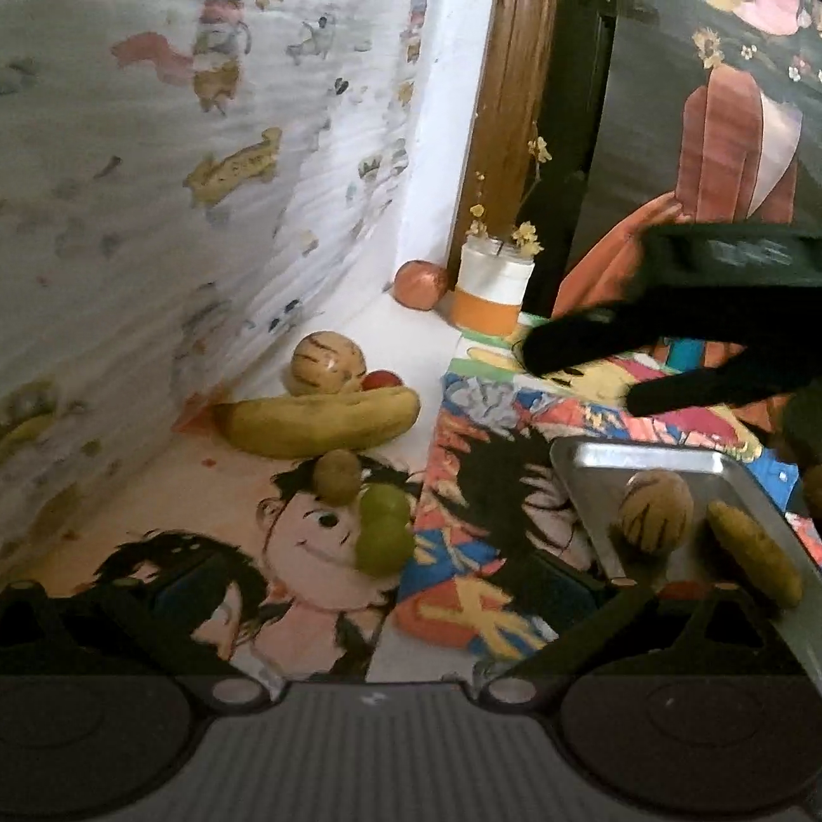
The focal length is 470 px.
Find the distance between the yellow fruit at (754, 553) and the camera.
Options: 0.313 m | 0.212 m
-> 0.212 m
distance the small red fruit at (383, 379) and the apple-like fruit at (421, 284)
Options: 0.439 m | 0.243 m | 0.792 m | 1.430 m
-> 0.243 m
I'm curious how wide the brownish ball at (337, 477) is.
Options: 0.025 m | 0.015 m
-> 0.025 m
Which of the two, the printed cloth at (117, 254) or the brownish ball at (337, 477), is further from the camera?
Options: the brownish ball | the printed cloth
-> the brownish ball
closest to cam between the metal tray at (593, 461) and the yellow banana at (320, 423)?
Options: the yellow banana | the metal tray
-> the yellow banana
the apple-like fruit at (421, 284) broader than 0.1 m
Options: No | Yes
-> No
